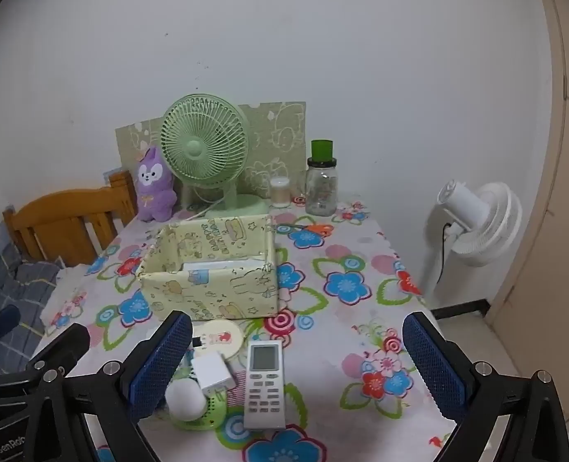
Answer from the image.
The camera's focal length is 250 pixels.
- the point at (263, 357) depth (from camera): 284 mm
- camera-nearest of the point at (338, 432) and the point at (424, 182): the point at (338, 432)
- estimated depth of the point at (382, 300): 376 mm
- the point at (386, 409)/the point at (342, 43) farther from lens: the point at (342, 43)
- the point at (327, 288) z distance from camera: 412 mm
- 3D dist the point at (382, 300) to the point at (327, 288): 94 mm
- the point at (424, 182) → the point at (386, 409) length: 731 mm
